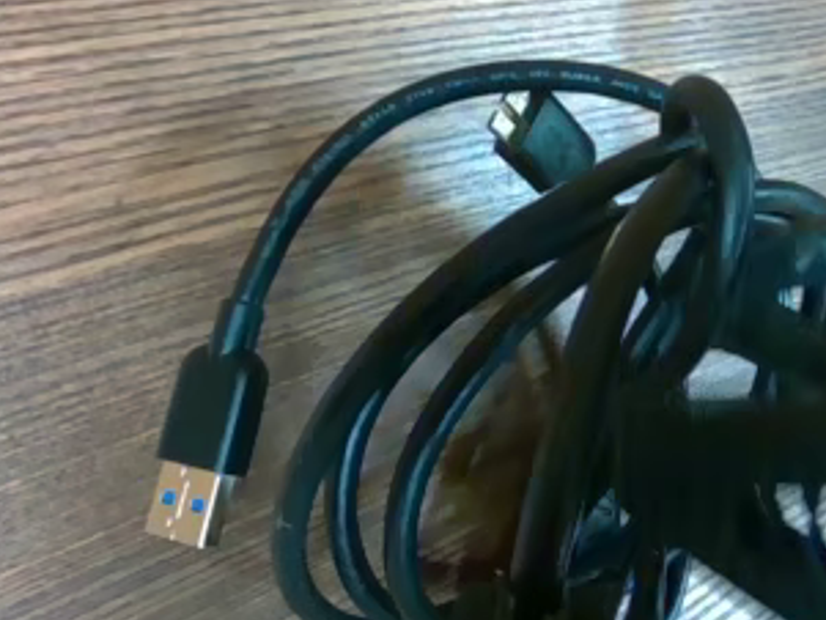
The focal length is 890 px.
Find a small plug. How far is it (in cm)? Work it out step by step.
Location: (223, 379)
Endpoints: (182, 541), (228, 354)
Size in pixels = sqrt((228 - 182)**2 + (541 - 354)**2) = 193 px
Real size ~ 3.4 cm
Depth = focal length * real size / size in pixels = 890 * 3.4 / 193 = 15.7 cm
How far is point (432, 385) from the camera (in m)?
0.198
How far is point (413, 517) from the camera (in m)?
0.170
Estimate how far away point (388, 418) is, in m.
0.193
